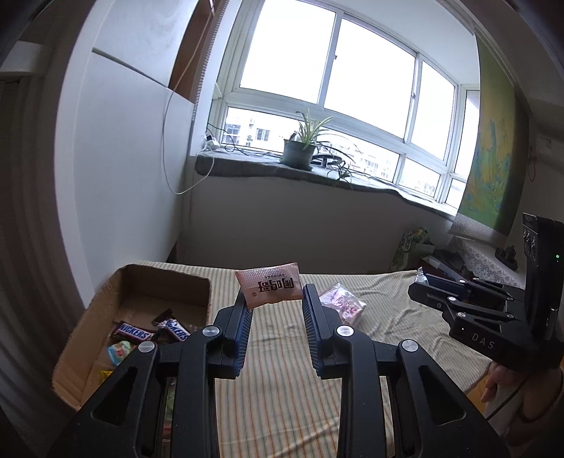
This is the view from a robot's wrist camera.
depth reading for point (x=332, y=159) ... 1.3 meters.
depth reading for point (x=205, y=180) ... 0.8 meters.
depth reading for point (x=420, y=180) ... 1.8 meters.
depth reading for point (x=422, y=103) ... 1.4 meters.
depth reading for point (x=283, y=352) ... 0.3 meters.
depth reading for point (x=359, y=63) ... 1.3 meters.
